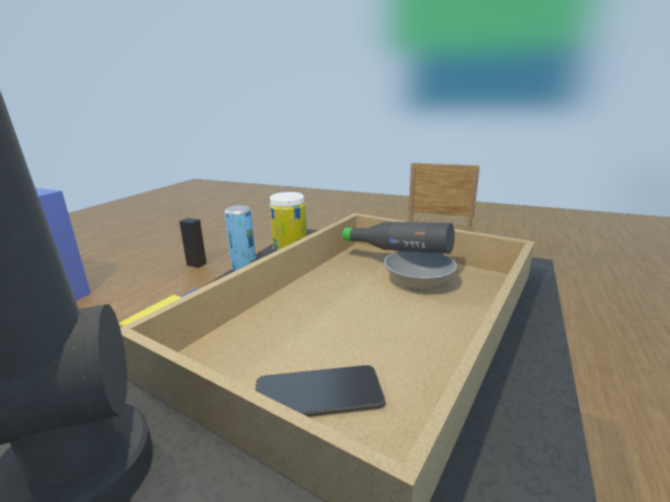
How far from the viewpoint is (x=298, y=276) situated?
79.4 cm

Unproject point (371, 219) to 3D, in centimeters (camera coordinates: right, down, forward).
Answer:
(8.5, -7.5, 92.9)

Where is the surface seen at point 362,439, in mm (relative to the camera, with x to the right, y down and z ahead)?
(30, 202, 423)

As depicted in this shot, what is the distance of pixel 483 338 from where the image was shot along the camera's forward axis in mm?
468

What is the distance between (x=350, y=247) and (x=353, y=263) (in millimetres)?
95

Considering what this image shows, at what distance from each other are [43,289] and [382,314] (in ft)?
1.571

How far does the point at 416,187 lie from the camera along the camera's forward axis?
2.583 meters

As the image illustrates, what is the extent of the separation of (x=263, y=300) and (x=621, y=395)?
1.837 m

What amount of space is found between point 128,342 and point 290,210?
463 mm

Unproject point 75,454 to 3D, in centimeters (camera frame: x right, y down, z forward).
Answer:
(-22.6, 17.8, 34.6)

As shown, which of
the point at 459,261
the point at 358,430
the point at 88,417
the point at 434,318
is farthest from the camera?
the point at 459,261

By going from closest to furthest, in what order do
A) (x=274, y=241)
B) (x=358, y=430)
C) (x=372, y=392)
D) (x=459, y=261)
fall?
(x=358, y=430)
(x=372, y=392)
(x=459, y=261)
(x=274, y=241)

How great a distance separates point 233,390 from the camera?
393 millimetres

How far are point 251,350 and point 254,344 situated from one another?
0.015 metres

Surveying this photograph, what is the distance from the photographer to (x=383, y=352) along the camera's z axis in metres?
0.563

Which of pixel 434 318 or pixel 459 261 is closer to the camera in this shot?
pixel 434 318

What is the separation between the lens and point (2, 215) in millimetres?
257

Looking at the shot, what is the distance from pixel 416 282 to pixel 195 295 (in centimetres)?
37.1

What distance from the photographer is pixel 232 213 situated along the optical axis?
2.561 feet

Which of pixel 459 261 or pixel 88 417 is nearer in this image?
pixel 88 417

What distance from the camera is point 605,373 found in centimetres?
189.8

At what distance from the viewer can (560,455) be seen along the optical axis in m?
0.404
